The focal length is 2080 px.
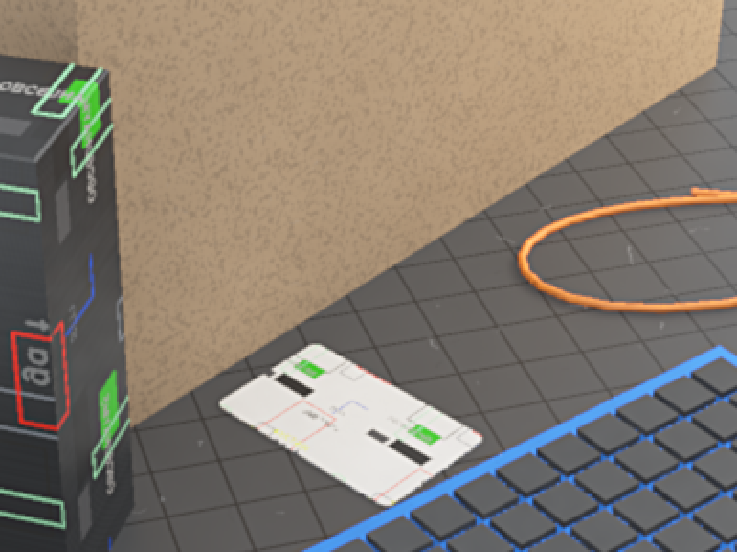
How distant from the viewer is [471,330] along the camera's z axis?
0.827 metres

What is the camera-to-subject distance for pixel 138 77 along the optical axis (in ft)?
2.298

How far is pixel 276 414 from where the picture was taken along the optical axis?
779mm

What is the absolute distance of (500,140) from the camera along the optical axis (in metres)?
0.892

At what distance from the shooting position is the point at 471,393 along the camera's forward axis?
2.602ft

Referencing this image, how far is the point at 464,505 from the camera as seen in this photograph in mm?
717

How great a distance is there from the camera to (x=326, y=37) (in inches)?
30.36

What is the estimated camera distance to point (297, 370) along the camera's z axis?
80.2 cm

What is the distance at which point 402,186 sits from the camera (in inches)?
33.39
